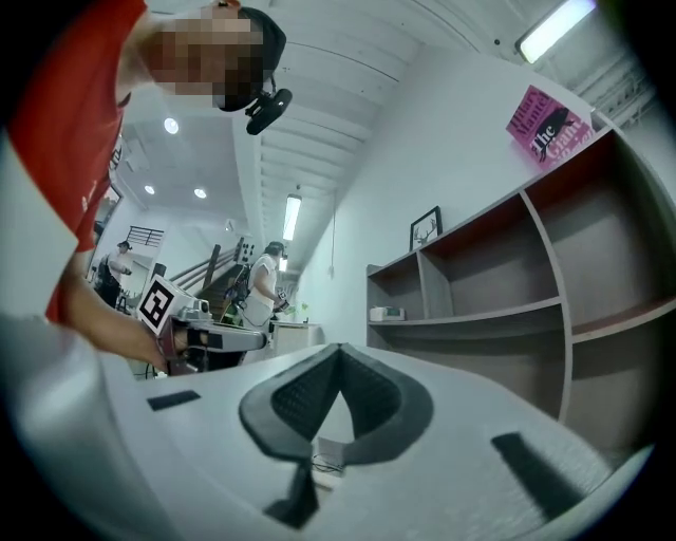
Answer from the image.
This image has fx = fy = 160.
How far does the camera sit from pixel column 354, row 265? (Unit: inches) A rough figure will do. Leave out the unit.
48
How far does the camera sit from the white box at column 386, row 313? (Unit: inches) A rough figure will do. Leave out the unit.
23
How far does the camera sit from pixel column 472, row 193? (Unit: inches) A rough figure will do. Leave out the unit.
16
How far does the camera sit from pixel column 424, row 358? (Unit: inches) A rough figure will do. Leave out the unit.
19
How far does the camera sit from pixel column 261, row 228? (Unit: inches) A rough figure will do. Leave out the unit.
115
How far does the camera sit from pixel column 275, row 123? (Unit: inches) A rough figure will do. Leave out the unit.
53
